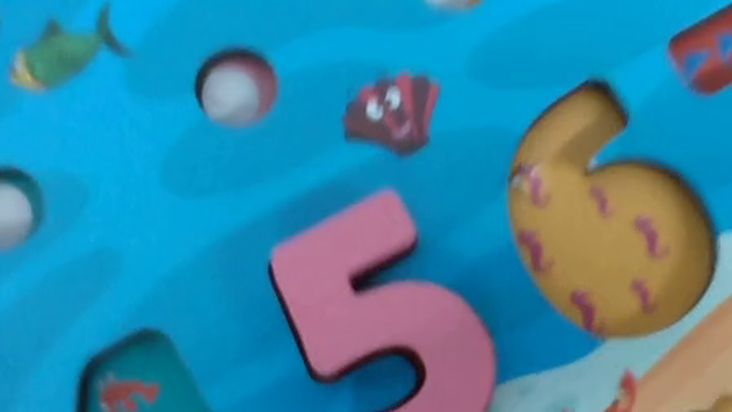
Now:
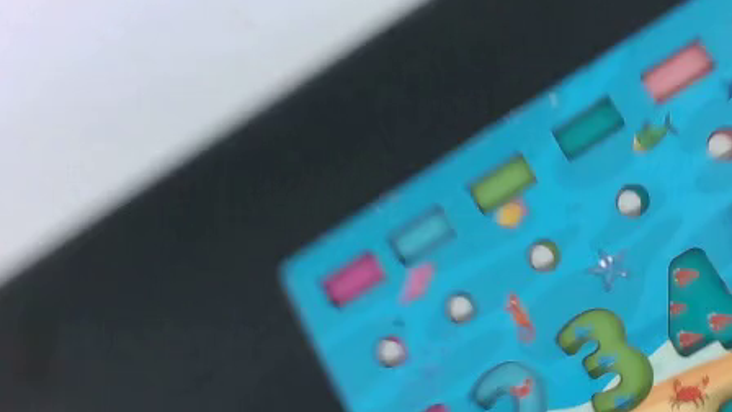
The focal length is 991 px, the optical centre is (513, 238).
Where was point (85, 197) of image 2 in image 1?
out of view
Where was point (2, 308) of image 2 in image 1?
out of view
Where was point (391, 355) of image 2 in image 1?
out of view
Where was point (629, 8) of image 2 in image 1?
out of view
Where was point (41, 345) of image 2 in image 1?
out of view
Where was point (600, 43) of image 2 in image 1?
out of view
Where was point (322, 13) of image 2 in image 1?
out of view
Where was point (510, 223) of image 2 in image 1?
out of view
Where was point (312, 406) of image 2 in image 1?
out of view
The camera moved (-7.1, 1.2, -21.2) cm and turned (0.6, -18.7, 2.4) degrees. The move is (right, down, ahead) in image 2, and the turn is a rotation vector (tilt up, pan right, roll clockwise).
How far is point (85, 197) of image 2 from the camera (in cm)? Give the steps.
In image 1: out of view, so can't triangulate
Depth by eye ≈ 46.3 cm
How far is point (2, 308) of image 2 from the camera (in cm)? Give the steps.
In image 1: out of view, so can't triangulate
Depth by eye ≈ 47.2 cm
